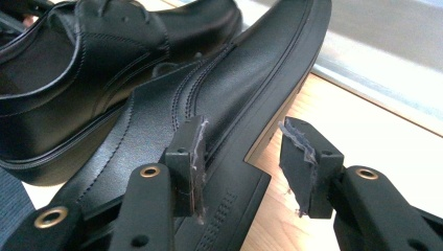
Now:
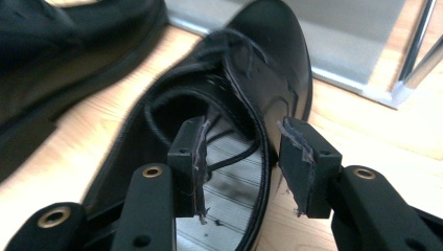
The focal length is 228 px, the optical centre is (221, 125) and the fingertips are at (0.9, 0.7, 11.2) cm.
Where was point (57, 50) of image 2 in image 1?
[148, 56]
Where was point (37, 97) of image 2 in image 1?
[120, 98]
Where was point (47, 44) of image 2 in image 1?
[141, 50]
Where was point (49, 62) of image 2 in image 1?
[139, 67]
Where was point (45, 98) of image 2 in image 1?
[125, 100]
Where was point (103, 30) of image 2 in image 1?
[189, 40]
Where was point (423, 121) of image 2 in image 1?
out of view
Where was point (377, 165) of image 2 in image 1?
out of view
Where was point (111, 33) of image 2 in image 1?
[194, 43]
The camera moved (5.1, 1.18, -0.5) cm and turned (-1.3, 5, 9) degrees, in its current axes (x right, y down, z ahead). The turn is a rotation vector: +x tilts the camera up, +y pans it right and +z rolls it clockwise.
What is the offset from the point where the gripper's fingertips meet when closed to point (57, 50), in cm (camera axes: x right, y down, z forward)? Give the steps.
Match in image 1: (148, 56)
Lens distortion: small
Without the rotation = (148, 56) rotated by (1.3, -5, -9) degrees = (114, 62)
Parallax in x = 114 - 57 = 57 px
Pixels from centre = 114 - 221 = -107 px
Depth = (focal length * move right - pixels from centre * move ahead) / parallax = (228 * 5.1 - (-107) * (-0.5)) / 57 = (1162.8 - 53.5) / 57 = 1109.3 / 57 = 19.5 cm
Right of the camera = (x - centre x) * depth / focal length = (57 - 221) * 19.5 / 228 = -14.0 cm
Down from the camera = (y - centre y) * depth / focal length = (50 - 125) * 19.5 / 228 = -6.4 cm
Offset = (right, down, depth) - fingertips = (-14.0, -6.4, 19.5) - (0.9, 0.7, 11.2) = (-14.9, -7.1, 8.3) cm
Between the fingers? no
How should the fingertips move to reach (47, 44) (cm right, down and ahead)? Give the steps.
Match in image 1: (141, 50)
Lens distortion: small
Without the rotation = (141, 50) rotated by (1.3, -5, -9) degrees = (105, 57)
Parallax in x = 105 - 47 = 58 px
Pixels from centre = 105 - 221 = -116 px
Depth = (focal length * move right - pixels from centre * move ahead) / parallax = (228 * 5.1 - (-116) * (-0.5)) / 58 = (1162.8 - 58) / 58 = 1104.8 / 58 = 19.0 cm
Right of the camera = (x - centre x) * depth / focal length = (47 - 221) * 19.0 / 228 = -14.5 cm
Down from the camera = (y - centre y) * depth / focal length = (44 - 125) * 19.0 / 228 = -6.8 cm
Offset = (right, down, depth) - fingertips = (-14.5, -6.8, 19.0) - (0.9, 0.7, 11.2) = (-15.4, -7.5, 7.8) cm
Between the fingers? no
